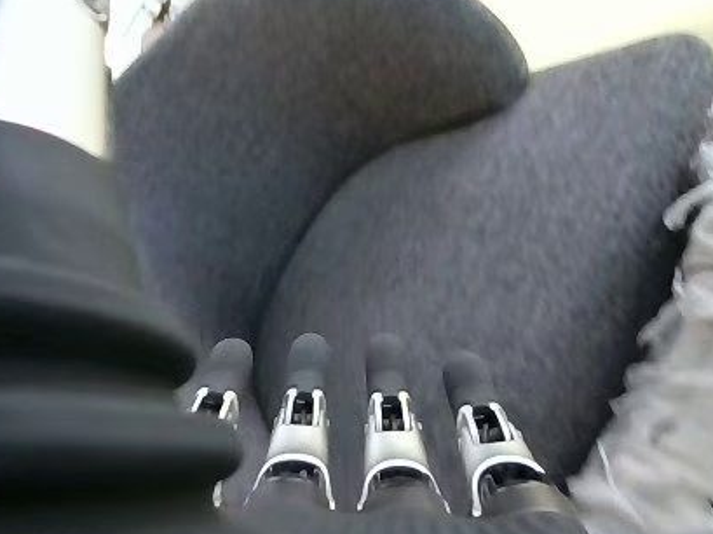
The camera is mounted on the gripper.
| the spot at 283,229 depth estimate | 0.927 m |
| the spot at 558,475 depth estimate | 0.435 m |
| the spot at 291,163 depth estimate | 0.895 m |
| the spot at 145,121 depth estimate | 0.859 m |
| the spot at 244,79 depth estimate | 0.823 m |
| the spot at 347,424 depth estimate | 0.554 m |
